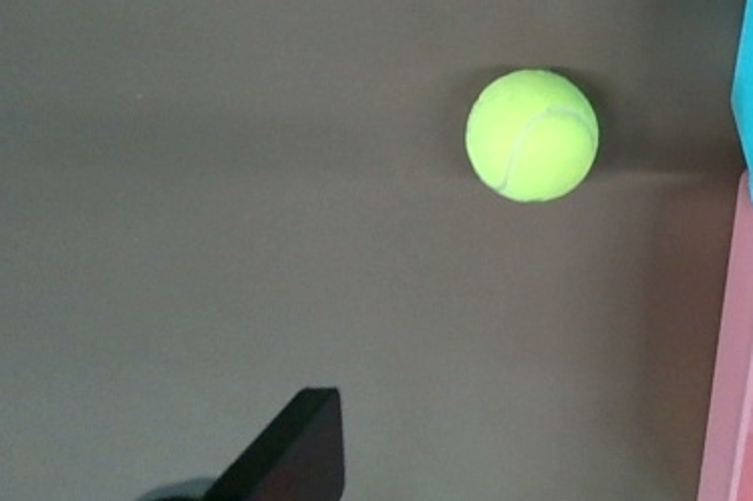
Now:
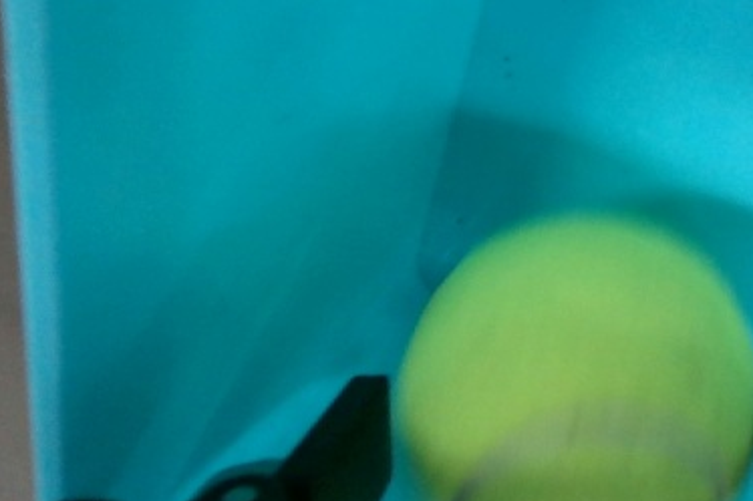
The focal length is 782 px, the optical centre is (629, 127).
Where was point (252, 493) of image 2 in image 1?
on the gripper
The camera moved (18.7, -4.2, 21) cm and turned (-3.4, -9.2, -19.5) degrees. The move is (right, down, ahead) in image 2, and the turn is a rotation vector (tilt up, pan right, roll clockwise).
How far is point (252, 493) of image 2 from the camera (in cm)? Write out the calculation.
Match in image 1: it moves with the camera, so can't triangulate
Estimated depth ≈ 11.1 cm
